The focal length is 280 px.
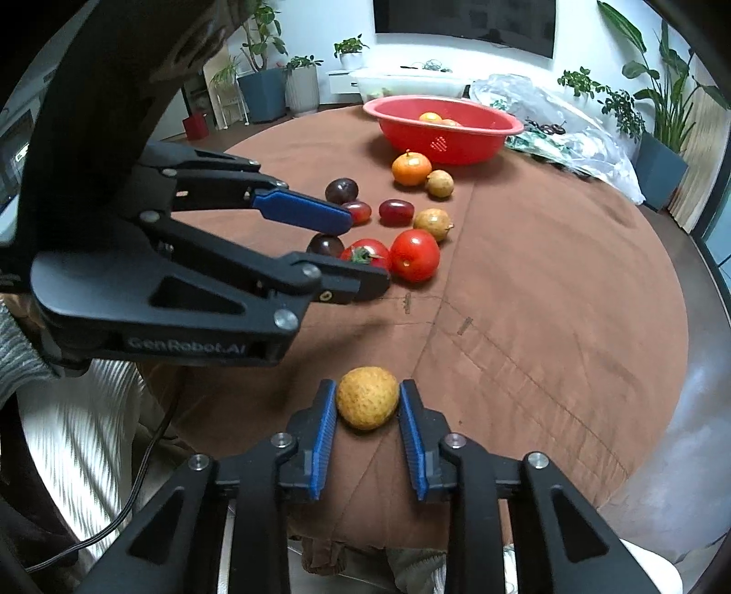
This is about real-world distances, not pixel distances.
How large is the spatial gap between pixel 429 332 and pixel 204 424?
0.444 ft

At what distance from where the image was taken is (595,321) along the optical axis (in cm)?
14.9

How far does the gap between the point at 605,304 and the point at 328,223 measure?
0.689 ft

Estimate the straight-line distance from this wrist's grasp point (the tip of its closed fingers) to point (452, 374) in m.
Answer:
0.044

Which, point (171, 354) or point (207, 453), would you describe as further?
point (207, 453)

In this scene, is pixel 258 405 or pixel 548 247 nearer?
pixel 258 405

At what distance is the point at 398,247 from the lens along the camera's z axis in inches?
6.29

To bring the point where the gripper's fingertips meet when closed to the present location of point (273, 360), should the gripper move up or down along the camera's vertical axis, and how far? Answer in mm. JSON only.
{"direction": "up", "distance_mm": 24}

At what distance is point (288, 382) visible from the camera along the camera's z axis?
0.140 meters

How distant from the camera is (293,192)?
13.5cm

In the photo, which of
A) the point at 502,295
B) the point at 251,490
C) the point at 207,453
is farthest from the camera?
the point at 502,295

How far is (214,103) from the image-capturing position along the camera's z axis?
2033 mm

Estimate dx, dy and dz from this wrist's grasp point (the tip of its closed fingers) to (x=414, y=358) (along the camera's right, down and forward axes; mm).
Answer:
(24, -15, 15)

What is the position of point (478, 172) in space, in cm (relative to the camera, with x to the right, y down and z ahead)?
(12.6, -16.3, 26.8)

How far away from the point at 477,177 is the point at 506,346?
0.210 metres

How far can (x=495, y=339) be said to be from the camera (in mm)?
148

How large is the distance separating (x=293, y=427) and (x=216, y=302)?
48mm

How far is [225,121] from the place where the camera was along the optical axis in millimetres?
2227

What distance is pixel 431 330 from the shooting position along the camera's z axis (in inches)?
6.06

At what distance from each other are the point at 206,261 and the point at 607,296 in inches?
10.10

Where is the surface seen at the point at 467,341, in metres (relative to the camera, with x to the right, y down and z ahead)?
(0.056, 0.013, 0.149)

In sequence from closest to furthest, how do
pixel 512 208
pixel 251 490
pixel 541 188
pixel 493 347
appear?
pixel 251 490
pixel 493 347
pixel 512 208
pixel 541 188

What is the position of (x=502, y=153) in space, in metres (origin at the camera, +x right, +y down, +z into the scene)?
(0.190, -0.231, 0.311)

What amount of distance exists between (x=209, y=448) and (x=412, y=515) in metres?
0.106

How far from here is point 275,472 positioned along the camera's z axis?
6.4cm

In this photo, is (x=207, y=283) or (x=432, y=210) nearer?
(x=207, y=283)

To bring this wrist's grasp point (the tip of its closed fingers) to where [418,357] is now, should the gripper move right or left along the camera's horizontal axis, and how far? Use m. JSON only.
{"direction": "right", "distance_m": 0.026}
